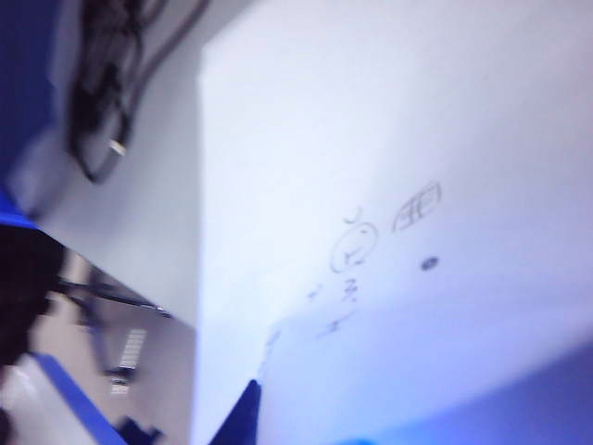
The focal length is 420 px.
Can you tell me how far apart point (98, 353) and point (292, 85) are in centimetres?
247.9

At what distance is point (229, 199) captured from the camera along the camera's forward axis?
260 mm

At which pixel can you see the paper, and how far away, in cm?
(389, 185), 18.3 cm

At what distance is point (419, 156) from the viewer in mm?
175

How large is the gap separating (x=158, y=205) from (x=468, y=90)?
0.772 ft

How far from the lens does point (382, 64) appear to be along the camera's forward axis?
19.5 centimetres

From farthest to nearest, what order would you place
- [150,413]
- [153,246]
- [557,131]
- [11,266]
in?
[150,413] → [11,266] → [153,246] → [557,131]

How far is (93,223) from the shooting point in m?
0.400

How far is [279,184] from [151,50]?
0.745 ft

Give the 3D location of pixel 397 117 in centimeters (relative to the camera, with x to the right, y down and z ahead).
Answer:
(4.2, -4.6, 18.5)

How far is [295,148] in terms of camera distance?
0.746ft

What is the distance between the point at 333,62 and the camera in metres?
0.217

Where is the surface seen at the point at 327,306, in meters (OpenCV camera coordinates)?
(0.012, 0.039, 0.195)

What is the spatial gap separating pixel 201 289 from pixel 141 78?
21.9cm

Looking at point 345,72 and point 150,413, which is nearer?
point 345,72

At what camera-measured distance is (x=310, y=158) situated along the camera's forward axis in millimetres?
218

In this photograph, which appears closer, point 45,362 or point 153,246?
point 153,246

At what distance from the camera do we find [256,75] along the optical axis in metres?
0.261
